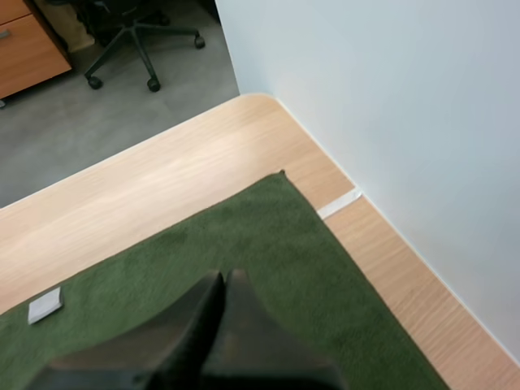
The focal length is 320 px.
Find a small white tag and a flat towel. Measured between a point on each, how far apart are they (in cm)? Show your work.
Small white tag: at (45, 305), depth: about 31.6 cm
Flat towel: at (268, 236), depth: about 32.2 cm
Offset across the image: about 23.7 cm
Depth offset = 32.2 - 31.6 = 0.6 cm
Distance = sqrt(offset across the image^2 + depth offset^2) = sqrt(23.7^2 + 0.6^2) = 23.7 cm
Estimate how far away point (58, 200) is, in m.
0.39
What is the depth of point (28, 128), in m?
1.61
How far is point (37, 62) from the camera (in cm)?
164.8
